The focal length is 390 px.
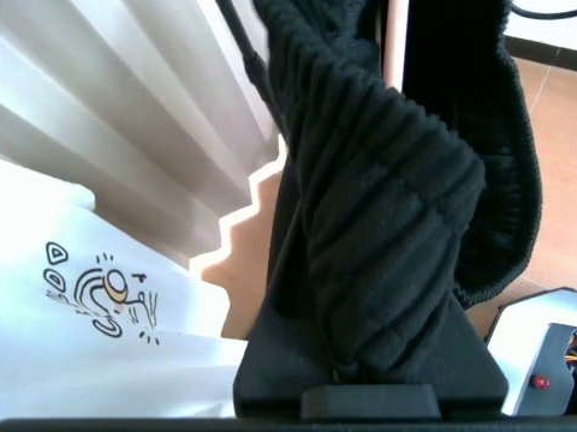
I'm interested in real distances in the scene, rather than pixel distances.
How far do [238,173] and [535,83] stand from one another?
3.737ft

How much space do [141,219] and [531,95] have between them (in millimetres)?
1370

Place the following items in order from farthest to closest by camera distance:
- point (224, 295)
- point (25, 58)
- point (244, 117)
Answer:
point (244, 117)
point (224, 295)
point (25, 58)

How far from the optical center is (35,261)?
19.48 inches

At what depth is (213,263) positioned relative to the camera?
4.660 ft

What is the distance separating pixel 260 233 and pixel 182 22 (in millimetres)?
718

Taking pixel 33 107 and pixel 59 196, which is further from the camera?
pixel 33 107

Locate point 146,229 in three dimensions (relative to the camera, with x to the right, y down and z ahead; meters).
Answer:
(-0.404, 0.040, 1.143)

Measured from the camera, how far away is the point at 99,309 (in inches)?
22.97

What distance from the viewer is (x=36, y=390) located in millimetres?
417

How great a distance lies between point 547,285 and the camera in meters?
1.070

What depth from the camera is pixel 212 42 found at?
1.074 meters

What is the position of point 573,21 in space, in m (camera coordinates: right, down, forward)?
(0.918, -0.630, 1.173)

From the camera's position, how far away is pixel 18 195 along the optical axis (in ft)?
1.646

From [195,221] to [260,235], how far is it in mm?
235

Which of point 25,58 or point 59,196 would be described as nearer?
point 59,196

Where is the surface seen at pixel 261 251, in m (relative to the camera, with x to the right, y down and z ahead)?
(-0.091, 0.126, 1.382)

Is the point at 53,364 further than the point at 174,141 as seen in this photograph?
No

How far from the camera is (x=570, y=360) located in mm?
913

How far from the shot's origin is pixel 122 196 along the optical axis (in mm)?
1023

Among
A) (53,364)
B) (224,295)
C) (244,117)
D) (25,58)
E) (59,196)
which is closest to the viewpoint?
(53,364)

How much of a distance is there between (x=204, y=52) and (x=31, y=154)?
51.0 centimetres

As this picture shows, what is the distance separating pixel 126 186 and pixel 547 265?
3.948ft
